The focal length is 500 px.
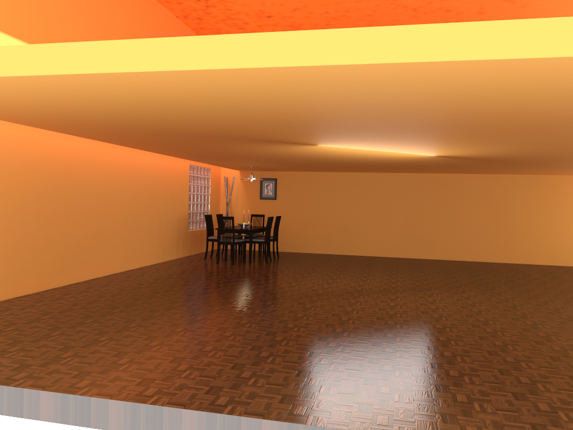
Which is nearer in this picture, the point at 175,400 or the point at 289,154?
the point at 175,400

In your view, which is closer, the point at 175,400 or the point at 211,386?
the point at 175,400

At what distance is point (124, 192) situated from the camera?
23.4 ft

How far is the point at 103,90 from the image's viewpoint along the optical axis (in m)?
3.02

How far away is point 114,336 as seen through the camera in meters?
3.82

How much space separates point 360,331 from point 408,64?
253cm

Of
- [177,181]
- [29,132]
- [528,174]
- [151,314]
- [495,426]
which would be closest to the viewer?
[495,426]

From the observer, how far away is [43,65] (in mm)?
2670

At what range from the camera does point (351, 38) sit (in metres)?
2.30

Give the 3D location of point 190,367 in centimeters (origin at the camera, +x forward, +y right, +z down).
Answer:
(316, -61, 97)

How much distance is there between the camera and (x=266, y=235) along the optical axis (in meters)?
8.59

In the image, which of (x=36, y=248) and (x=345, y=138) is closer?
(x=345, y=138)

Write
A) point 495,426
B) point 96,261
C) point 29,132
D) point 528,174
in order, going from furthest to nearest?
point 528,174 > point 96,261 > point 29,132 > point 495,426

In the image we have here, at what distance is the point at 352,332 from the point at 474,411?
5.16 ft

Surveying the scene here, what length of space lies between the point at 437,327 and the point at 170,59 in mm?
3217

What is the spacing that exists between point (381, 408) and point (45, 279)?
4387 millimetres

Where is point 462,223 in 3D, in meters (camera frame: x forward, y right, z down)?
(9.79, 3.47, 0.17)

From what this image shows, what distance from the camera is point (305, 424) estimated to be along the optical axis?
7.86ft

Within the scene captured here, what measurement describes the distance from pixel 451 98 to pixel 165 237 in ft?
20.7

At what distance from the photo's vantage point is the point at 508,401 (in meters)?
2.75

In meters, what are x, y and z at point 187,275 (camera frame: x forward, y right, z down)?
(6.98, -1.40, 0.85)

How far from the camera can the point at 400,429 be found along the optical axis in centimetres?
236

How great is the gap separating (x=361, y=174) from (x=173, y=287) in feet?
17.8
